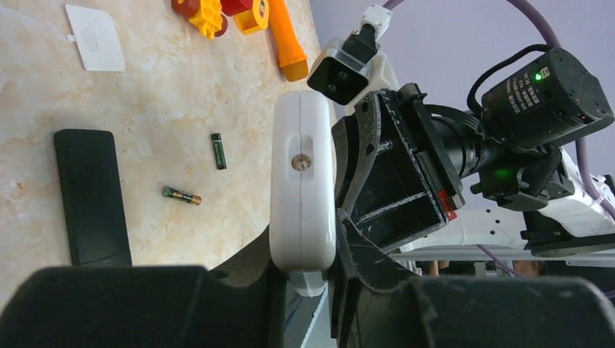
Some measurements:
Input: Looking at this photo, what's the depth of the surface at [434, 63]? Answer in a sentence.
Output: The estimated depth of the surface at [434, 63] from the camera is 72.0 centimeters.
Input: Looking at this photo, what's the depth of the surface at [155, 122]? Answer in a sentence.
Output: The estimated depth of the surface at [155, 122] from the camera is 29.5 centimeters.
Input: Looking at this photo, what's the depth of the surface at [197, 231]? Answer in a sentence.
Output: The estimated depth of the surface at [197, 231] from the camera is 32.9 centimeters.
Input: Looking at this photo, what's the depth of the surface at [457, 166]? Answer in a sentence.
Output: The estimated depth of the surface at [457, 166] from the camera is 23.1 centimeters.
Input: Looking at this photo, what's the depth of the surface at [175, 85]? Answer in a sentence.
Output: The estimated depth of the surface at [175, 85] from the camera is 32.3 centimeters.
